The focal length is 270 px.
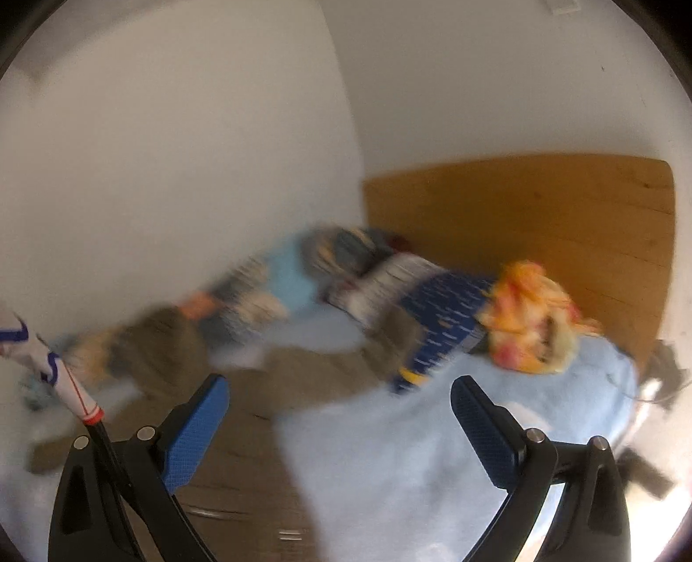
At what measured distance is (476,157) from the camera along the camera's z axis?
62.0 cm

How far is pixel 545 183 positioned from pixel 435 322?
0.409m

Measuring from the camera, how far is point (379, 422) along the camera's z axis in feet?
1.309

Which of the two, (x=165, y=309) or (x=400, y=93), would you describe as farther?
(x=400, y=93)

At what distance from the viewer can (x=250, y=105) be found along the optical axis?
1100 mm

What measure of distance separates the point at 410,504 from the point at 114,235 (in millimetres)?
1544

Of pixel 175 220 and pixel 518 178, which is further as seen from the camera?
pixel 175 220

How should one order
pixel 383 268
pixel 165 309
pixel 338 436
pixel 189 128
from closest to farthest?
pixel 338 436 → pixel 165 309 → pixel 383 268 → pixel 189 128

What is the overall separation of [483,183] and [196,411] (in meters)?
0.760

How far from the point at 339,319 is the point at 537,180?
0.670 meters

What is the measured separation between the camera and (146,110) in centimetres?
89.4

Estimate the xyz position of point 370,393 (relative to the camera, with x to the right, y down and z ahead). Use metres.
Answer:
(0.047, 0.210, 0.474)

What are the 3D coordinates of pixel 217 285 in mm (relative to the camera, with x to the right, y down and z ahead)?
(-477, 12, 926)

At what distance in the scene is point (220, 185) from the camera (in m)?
1.145

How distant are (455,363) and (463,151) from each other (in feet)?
2.286

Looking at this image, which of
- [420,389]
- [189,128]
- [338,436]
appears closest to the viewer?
[338,436]

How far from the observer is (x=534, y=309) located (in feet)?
1.402

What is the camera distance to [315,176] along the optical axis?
4.263ft

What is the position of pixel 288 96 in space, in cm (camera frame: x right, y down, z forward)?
(-28.9, -97.1, 115.5)

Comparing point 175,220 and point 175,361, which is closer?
point 175,361

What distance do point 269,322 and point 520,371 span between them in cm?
75.6

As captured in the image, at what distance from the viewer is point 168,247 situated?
43.81 inches

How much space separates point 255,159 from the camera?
1.177 metres
